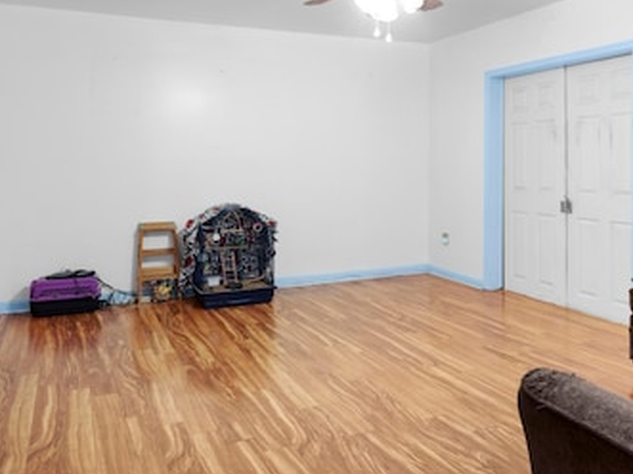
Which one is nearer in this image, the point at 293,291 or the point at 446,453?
the point at 446,453

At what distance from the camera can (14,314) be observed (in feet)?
17.5

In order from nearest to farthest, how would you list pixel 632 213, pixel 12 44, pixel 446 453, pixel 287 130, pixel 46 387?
1. pixel 446 453
2. pixel 46 387
3. pixel 632 213
4. pixel 12 44
5. pixel 287 130

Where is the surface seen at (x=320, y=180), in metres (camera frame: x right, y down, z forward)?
(0.05, -0.59, 6.36)

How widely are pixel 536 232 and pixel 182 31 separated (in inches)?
147

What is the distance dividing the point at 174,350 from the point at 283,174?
248cm

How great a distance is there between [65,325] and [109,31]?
8.37 feet

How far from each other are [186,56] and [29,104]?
1391 millimetres

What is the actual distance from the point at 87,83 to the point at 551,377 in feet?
16.7

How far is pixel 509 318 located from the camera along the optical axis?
4.86m

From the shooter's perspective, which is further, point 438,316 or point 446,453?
point 438,316

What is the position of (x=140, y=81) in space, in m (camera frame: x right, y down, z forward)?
(-1.57, -1.41, 5.64)

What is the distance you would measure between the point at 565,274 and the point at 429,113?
2.45m

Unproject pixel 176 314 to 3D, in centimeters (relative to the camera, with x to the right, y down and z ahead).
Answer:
(-114, 63, 524)

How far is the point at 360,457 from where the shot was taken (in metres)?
2.63

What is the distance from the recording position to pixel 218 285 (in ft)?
18.6

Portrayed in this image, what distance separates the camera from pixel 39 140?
5.38m

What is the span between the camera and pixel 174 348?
428cm

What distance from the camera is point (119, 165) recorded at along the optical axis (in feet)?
18.5

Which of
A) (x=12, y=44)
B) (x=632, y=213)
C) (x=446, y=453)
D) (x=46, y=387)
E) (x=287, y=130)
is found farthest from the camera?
(x=287, y=130)

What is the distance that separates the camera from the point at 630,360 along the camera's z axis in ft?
12.4

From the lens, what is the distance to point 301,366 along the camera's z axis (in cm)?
385

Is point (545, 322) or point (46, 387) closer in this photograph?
point (46, 387)
